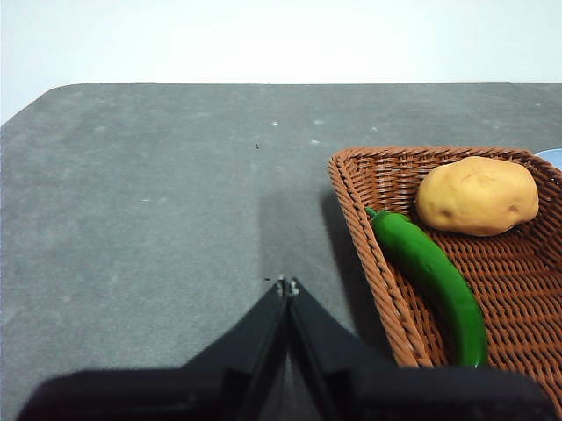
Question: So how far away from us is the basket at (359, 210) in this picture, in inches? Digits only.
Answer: 10.7

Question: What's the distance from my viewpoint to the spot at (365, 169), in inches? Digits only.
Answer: 14.1

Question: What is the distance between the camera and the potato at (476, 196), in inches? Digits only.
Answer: 11.8

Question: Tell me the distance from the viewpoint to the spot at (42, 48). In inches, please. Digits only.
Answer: 26.2

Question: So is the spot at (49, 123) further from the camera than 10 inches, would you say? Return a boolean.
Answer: True

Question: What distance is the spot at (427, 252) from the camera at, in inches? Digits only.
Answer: 10.5

